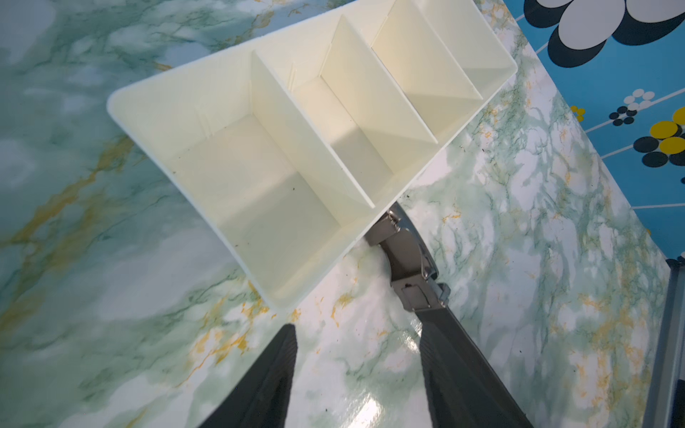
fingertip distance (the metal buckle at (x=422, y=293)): 10.8 cm
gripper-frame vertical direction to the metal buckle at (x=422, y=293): down
